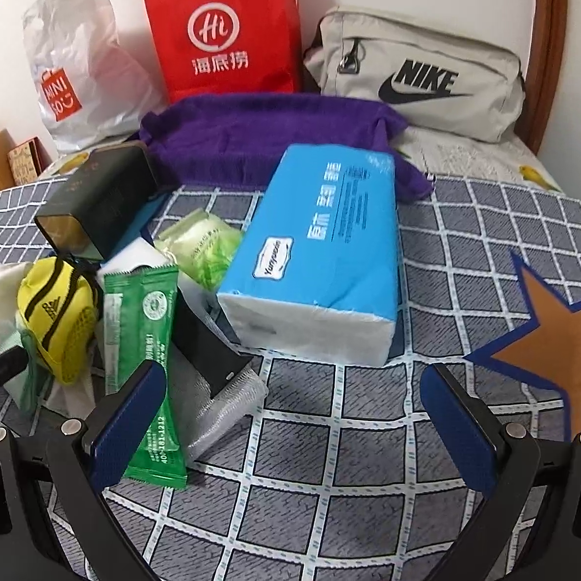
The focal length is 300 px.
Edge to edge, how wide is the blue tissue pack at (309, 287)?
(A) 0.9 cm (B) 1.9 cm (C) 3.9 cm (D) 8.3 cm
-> (D)
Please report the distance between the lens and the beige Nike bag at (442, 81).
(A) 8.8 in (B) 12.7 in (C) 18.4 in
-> (B)
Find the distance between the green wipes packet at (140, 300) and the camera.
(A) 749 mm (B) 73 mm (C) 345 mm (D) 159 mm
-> (D)
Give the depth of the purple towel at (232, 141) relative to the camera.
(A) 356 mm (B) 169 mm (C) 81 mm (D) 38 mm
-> (A)
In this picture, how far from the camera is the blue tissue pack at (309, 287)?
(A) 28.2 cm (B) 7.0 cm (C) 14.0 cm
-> (C)
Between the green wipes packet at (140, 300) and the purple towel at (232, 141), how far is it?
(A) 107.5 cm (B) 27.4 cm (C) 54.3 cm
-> (B)
